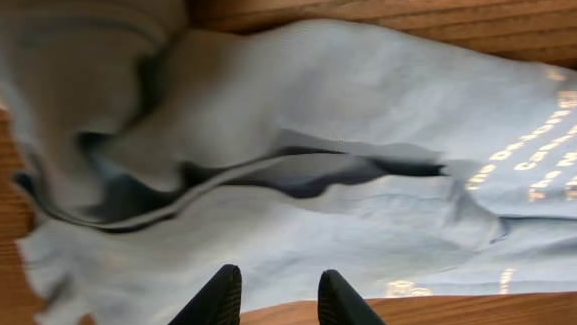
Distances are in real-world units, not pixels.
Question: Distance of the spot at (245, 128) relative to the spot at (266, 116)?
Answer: 1.0 cm

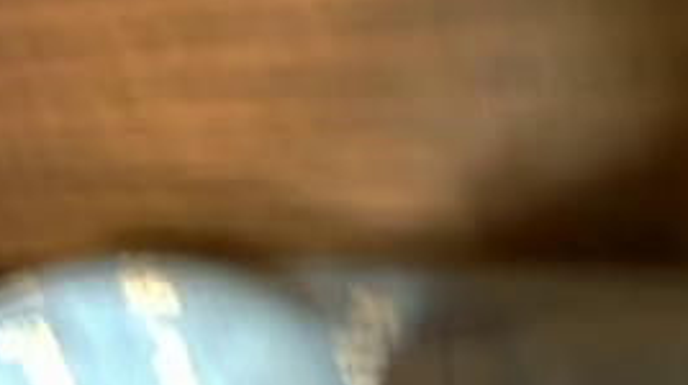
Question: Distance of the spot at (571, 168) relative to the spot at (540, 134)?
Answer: 0.6 cm

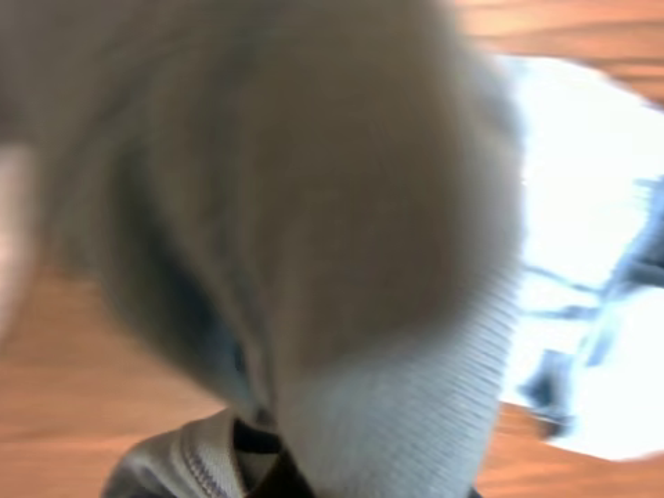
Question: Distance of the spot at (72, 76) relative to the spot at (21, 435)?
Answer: 20.8 cm

